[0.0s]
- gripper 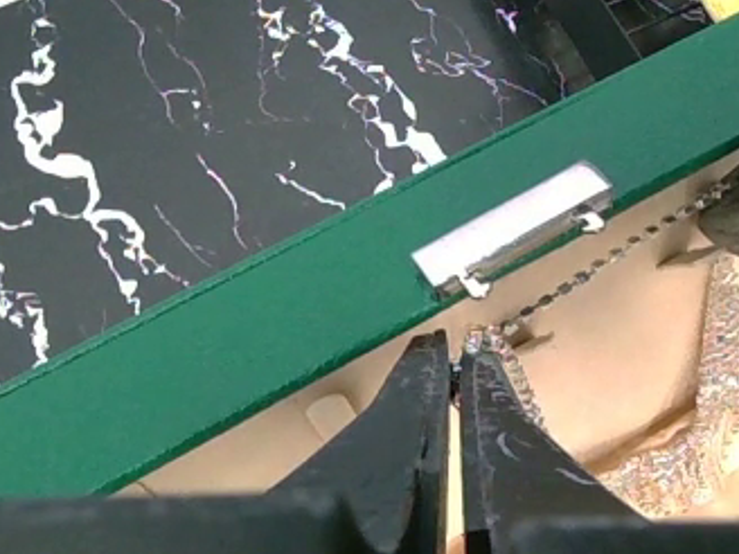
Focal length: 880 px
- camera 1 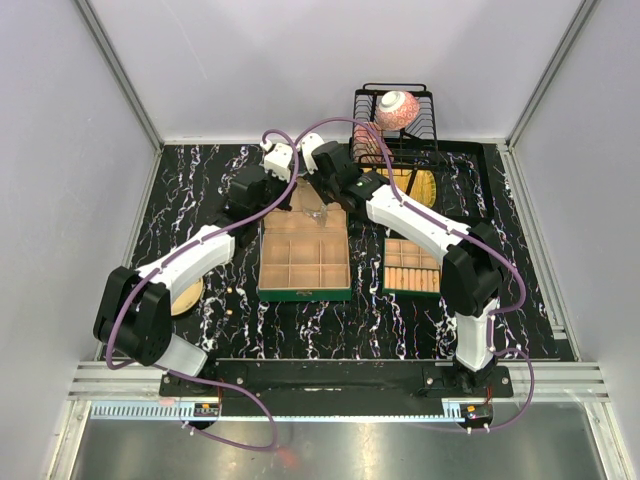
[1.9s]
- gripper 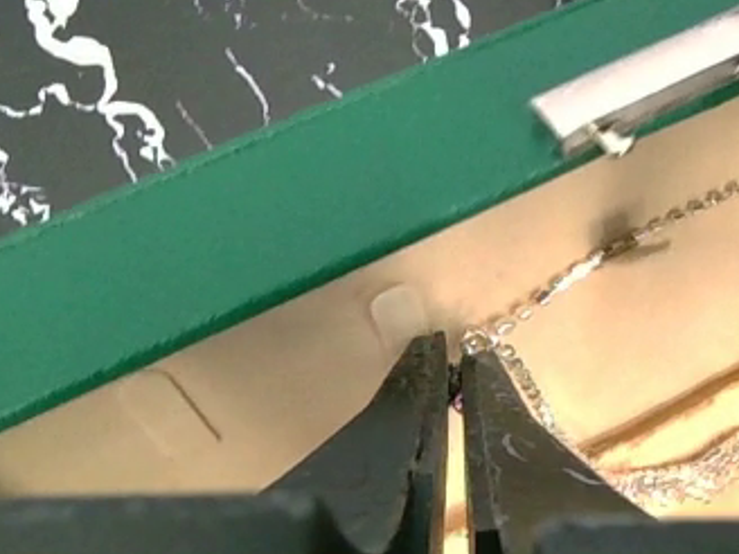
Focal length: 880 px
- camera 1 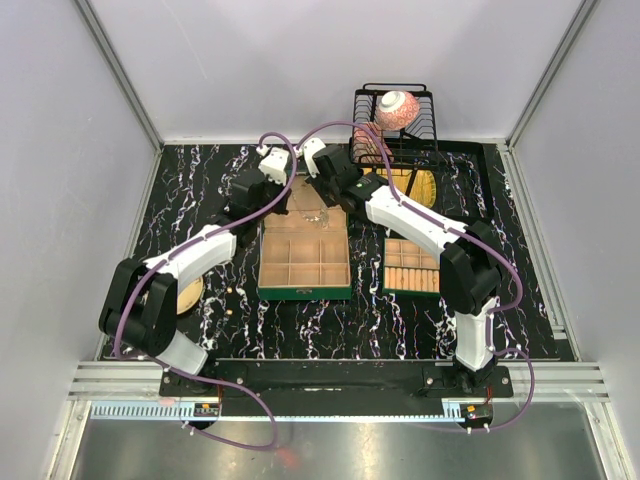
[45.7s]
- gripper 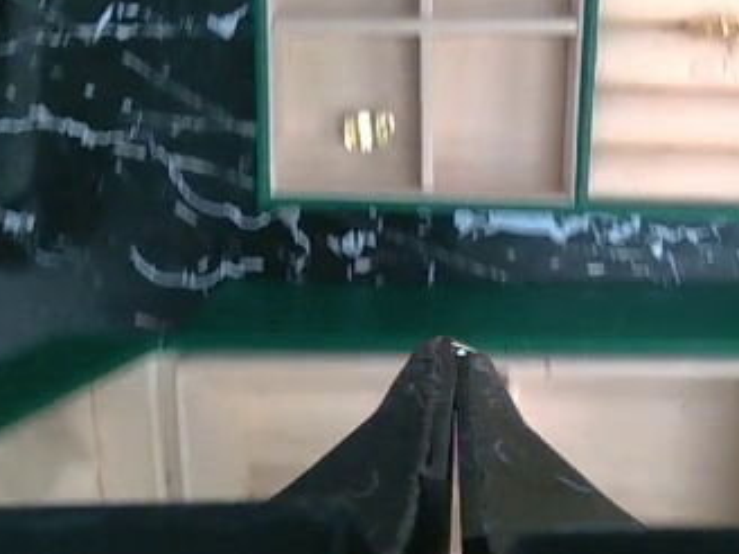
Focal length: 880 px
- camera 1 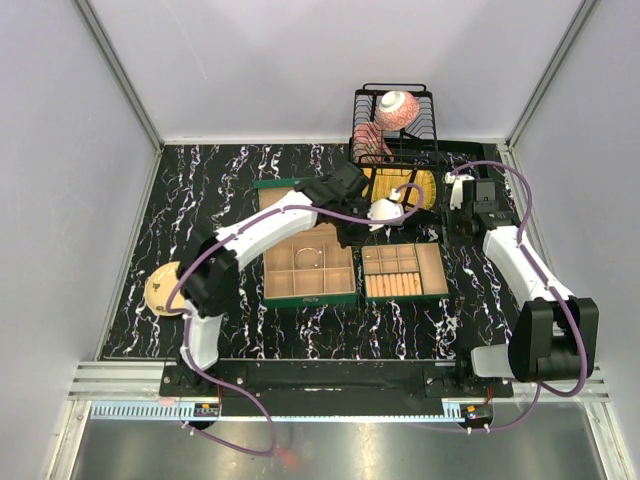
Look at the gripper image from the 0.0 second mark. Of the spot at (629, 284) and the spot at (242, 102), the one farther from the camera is the spot at (242, 102).
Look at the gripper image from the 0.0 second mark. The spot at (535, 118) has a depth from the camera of 15.0 cm.
